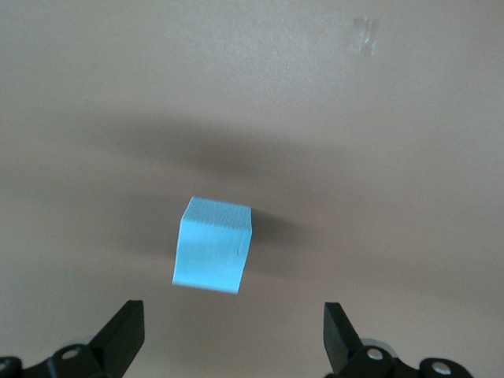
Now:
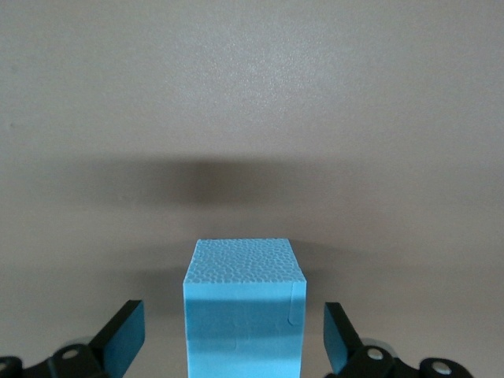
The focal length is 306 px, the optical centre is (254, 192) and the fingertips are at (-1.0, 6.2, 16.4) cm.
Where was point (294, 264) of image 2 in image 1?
[249, 222]
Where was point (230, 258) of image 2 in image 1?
[210, 212]
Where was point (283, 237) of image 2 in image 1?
[248, 205]
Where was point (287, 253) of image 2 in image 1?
[247, 216]
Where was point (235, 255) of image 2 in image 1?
[214, 211]
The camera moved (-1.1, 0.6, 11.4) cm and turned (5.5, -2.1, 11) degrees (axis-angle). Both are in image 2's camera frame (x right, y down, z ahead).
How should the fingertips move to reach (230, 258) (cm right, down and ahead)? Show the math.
Match in image 1: (210, 212)
Lens distortion: small
With the camera's turn undone = (210, 212) rotated by (-5.5, 2.1, -11) degrees = (228, 249)
Shift in y = 249 - 258 = -9 px, too small to triangulate
Depth by eye ≈ 16.7 cm
Right of the camera = (x - centre x) · depth / focal length = (230 - 254) · 16.7 / 306 = -1.3 cm
Down from the camera = (y - centre y) · depth / focal length = (258 - 192) · 16.7 / 306 = 3.6 cm
Offset = (right, down, depth) - fingertips = (-1.3, 3.6, 16.7) - (-1.0, 6.2, 16.4) = (-0.3, -2.6, 0.3) cm
Between the fingers? no
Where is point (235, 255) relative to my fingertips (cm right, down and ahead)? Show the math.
Match in image 1: (214, 211)
Lens distortion: small
With the camera's turn undone = (214, 211) rotated by (-5.5, 2.1, -11) degrees = (232, 247)
Shift in y = 247 - 255 = -8 px, too small to triangulate
Depth by eye ≈ 17.3 cm
Right of the camera = (x - centre x) · depth / focal length = (235 - 254) · 17.3 / 306 = -1.1 cm
Down from the camera = (y - centre y) · depth / focal length = (255 - 192) · 17.3 / 306 = 3.6 cm
Offset = (right, down, depth) - fingertips = (-1.1, 3.6, 17.3) - (-1.0, 6.2, 16.4) = (-0.1, -2.6, 0.9) cm
Between the fingers? no
